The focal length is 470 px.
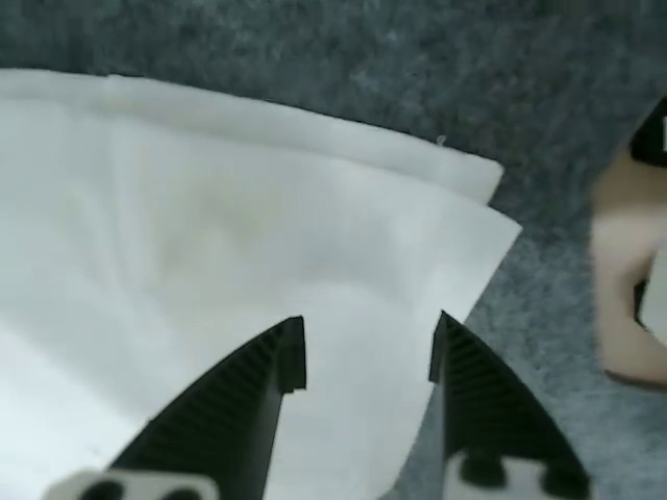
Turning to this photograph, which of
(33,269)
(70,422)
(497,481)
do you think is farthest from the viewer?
(70,422)

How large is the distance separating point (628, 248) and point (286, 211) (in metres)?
0.105

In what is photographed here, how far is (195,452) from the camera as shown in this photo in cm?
8.3

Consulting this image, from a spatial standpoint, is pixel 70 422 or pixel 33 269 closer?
pixel 33 269

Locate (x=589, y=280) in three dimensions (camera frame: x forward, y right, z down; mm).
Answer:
(145, 79, 9)

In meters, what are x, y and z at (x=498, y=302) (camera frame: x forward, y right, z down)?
(0.148, 0.052, 0.016)

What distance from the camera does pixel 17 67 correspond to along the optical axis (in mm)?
121

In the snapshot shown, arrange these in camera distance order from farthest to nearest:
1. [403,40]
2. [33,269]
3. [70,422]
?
[70,422], [33,269], [403,40]

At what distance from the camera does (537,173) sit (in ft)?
0.431

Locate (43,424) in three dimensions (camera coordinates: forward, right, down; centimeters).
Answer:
(16.9, -10.3, 6.2)

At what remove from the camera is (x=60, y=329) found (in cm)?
15.3

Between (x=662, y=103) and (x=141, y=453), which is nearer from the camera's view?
(x=141, y=453)

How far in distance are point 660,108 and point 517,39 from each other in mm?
44

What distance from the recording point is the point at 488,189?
0.133 meters

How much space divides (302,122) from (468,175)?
4.8 cm

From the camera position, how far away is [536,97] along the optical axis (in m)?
0.123

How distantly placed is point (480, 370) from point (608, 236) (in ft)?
0.238

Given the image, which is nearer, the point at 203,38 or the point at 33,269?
the point at 203,38

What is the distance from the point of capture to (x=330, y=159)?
0.426ft

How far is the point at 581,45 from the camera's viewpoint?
0.387 feet

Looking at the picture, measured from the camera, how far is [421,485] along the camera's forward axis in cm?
18.0

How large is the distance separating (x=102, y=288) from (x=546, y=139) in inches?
5.40

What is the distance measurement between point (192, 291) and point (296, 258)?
0.035 m
